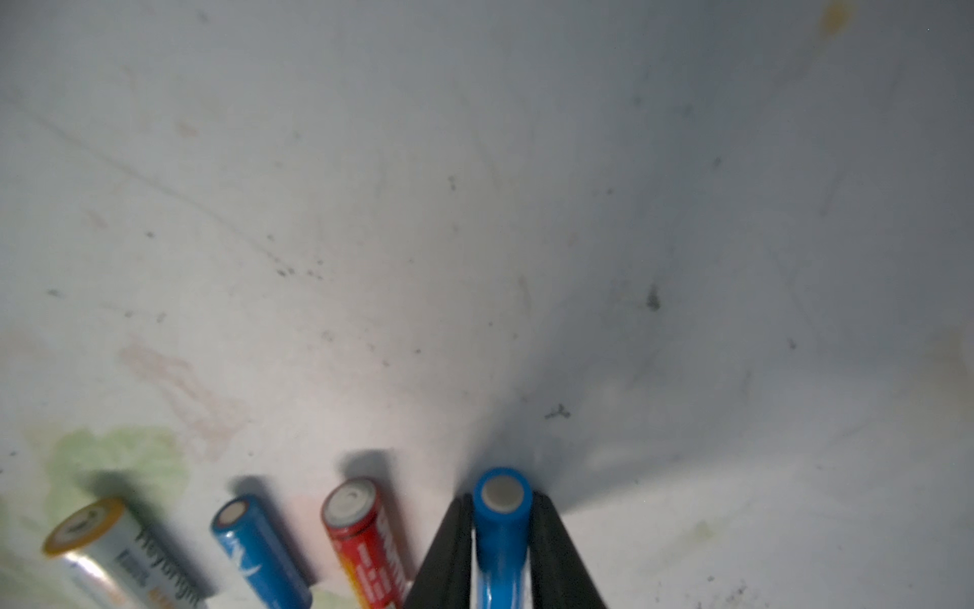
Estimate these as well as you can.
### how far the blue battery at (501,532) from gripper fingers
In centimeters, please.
1.6

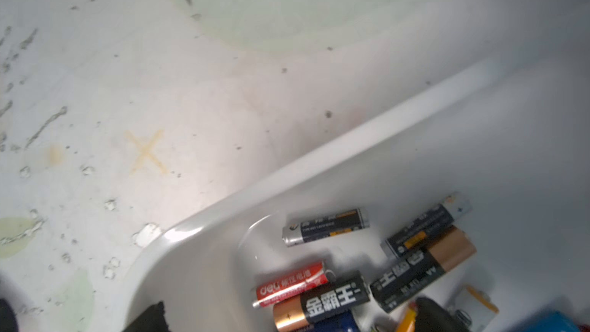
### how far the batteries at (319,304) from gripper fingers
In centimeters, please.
4.1

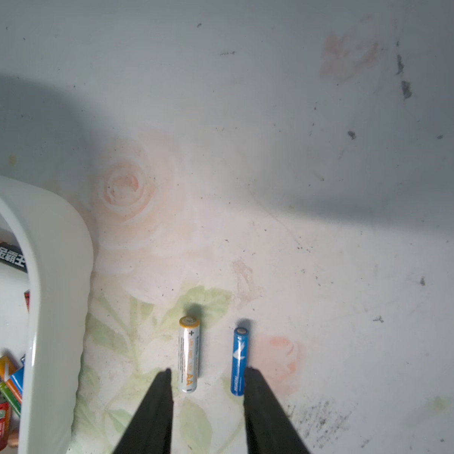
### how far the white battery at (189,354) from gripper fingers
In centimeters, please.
8.4

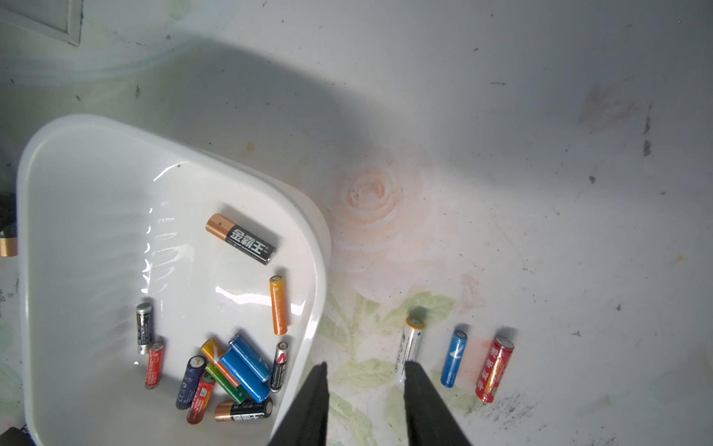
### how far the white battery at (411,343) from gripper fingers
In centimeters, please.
10.4

